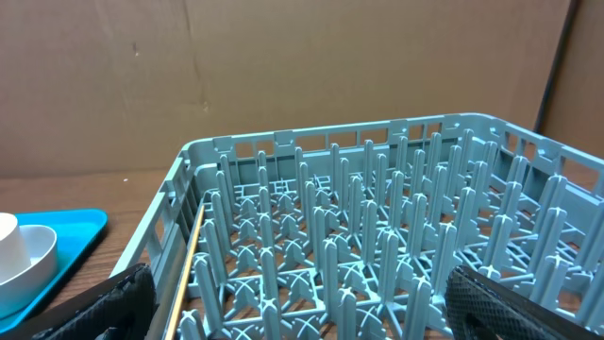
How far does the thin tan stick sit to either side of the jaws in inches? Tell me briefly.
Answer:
About 4.4 inches left.
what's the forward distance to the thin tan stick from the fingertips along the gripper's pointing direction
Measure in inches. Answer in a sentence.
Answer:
That'd be 4.7 inches.
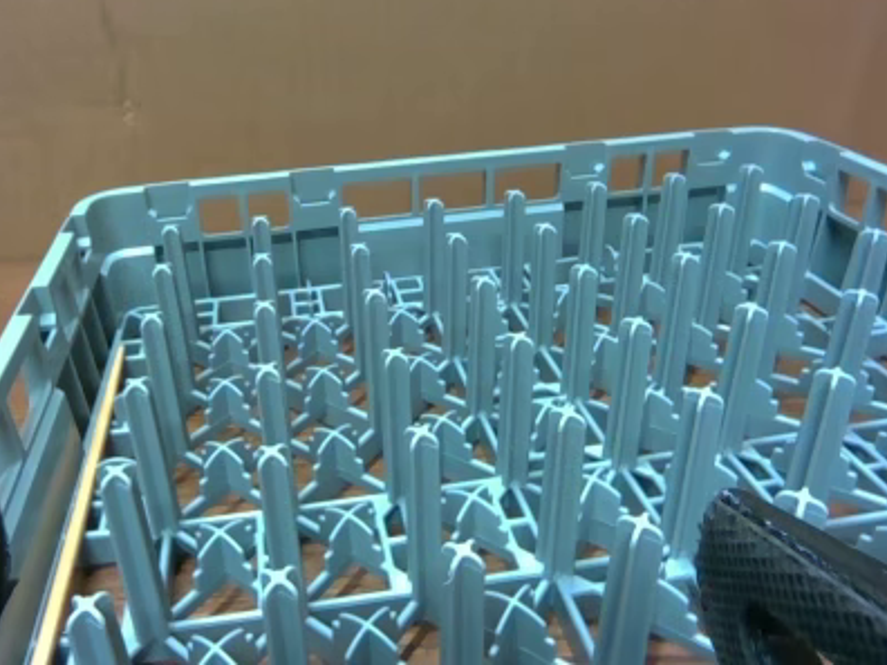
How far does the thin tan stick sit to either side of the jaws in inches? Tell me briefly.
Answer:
About 4.6 inches left.
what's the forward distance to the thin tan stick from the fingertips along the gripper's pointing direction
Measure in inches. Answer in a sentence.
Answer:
That'd be 6.2 inches.
